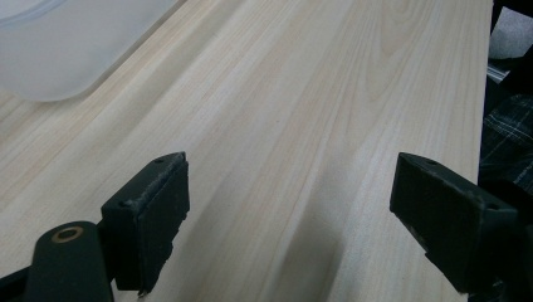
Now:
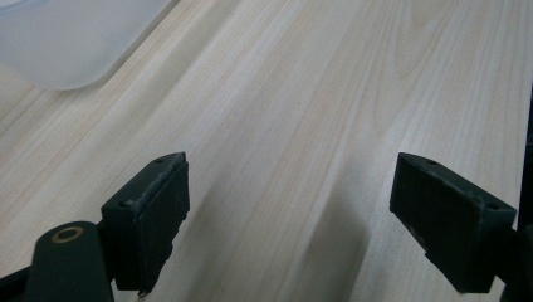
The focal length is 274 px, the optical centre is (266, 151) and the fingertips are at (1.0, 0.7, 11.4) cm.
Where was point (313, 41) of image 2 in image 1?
[292, 64]
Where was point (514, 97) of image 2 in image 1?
[469, 122]
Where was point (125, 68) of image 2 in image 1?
[108, 82]
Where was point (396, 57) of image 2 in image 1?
[367, 82]
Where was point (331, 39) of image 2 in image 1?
[308, 63]
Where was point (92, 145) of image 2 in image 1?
[72, 156]
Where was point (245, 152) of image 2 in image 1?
[226, 167]
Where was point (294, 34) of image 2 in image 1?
[274, 57]
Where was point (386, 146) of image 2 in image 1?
[357, 163]
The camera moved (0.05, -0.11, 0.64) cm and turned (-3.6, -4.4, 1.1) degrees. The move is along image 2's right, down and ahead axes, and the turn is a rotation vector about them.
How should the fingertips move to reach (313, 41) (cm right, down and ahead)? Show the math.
In image 1: (292, 64)
Lens distortion: small
Without the rotation = (292, 64) rotated by (3.6, 4.4, -1.1) degrees = (312, 43)
Parallax in y = 43 - 41 = 2 px, too small to triangulate
Estimated depth: about 15.4 cm
Right of the camera = (x - centre x) * depth / focal length = (313 - 266) * 15.4 / 274 = 2.6 cm
Down from the camera = (y - centre y) * depth / focal length = (41 - 151) * 15.4 / 274 = -6.2 cm
Offset = (right, down, depth) - fingertips = (2.6, -6.2, 15.4) - (1.0, 0.7, 11.4) = (1.6, -6.9, 4.0) cm
Between the fingers? no
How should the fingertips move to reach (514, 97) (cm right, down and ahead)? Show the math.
In image 1: (469, 122)
Lens distortion: small
Without the rotation = (469, 122) rotated by (3.6, 4.4, -1.1) degrees = (505, 98)
Parallax in x = 505 - 514 = -9 px, too small to triangulate
Estimated depth: about 14.7 cm
Right of the camera: about 13.5 cm
Down from the camera: about -2.9 cm
Offset = (right, down, depth) - fingertips = (13.5, -2.9, 14.7) - (1.0, 0.7, 11.4) = (12.5, -3.6, 3.3) cm
Between the fingers? no
